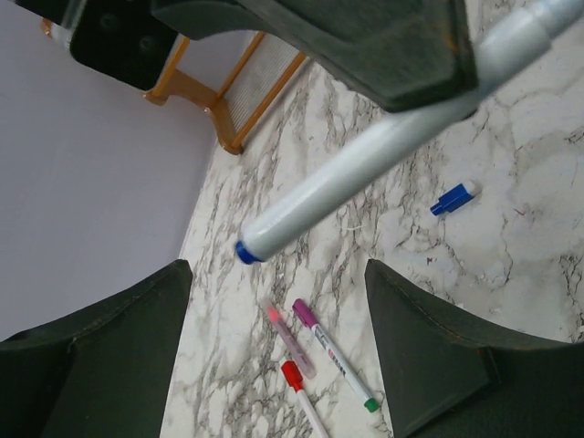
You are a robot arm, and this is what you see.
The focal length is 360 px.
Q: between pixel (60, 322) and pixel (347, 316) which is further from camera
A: pixel (347, 316)
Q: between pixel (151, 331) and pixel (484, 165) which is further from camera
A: pixel (484, 165)
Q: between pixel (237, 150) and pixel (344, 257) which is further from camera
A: pixel (237, 150)
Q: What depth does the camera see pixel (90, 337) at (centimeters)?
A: 7.6
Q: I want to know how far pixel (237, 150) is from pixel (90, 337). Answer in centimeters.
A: 54.7
